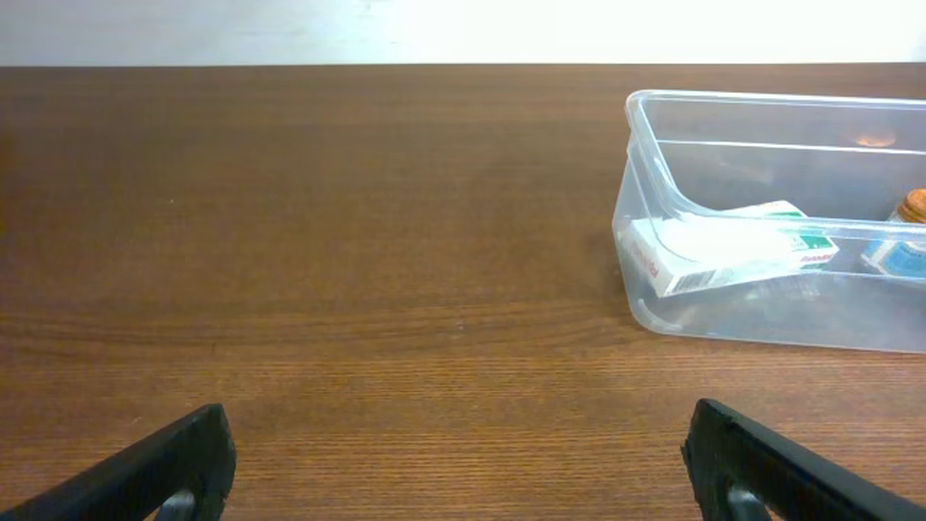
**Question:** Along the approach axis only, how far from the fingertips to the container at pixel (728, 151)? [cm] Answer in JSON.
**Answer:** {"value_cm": 25.7}

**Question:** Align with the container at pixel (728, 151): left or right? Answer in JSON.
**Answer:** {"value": "right"}

